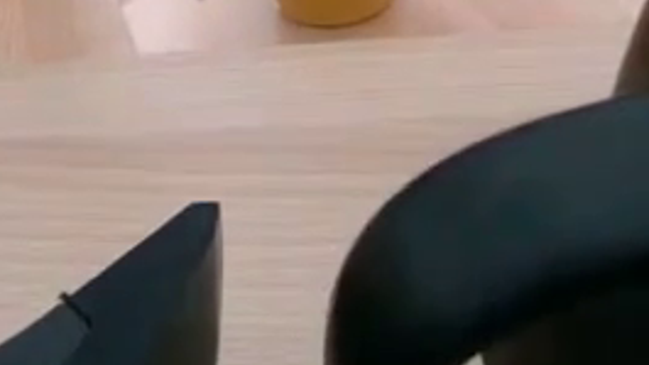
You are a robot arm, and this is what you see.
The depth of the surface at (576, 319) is 8 cm.
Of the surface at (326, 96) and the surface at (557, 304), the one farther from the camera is the surface at (326, 96).
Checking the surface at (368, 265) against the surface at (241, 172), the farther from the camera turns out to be the surface at (241, 172).
